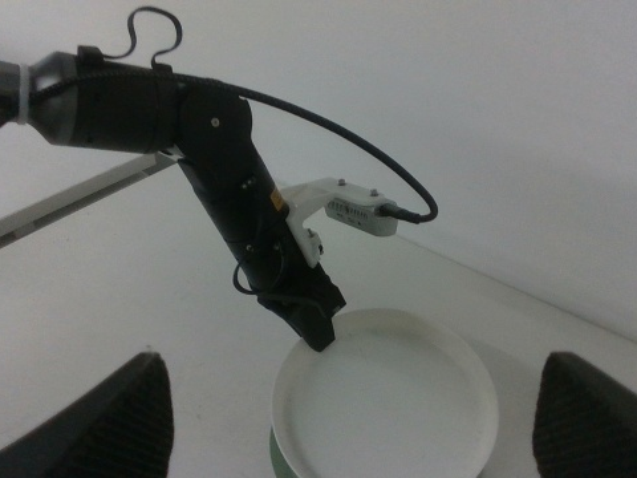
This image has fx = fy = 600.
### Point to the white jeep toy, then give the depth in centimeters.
I can't find the white jeep toy in this picture.

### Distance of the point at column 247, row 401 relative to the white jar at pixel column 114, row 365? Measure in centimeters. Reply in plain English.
No white jar in view, so I can't say.

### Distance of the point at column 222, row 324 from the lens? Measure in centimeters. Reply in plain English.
Roughly 65.2 centimetres from the viewpoint.

